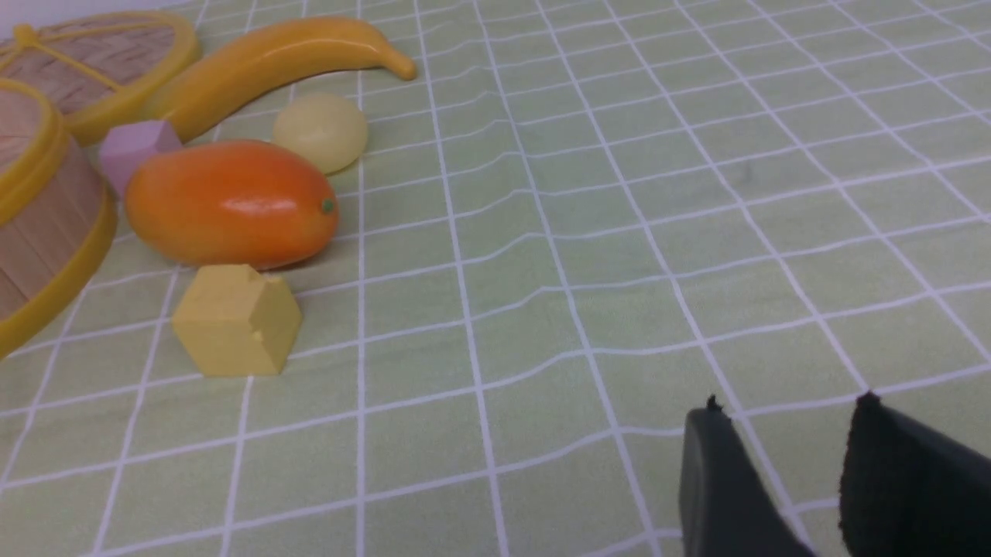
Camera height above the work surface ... 223 millimeters.
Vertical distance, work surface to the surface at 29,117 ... 61 millimeters.
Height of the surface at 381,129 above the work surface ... 0 millimeters.
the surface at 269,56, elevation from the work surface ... 29 millimeters.
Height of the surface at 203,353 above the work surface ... 16 millimeters.
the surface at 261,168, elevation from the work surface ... 54 millimeters.
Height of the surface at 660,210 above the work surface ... 0 millimeters.
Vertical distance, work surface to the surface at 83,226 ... 21 millimeters.
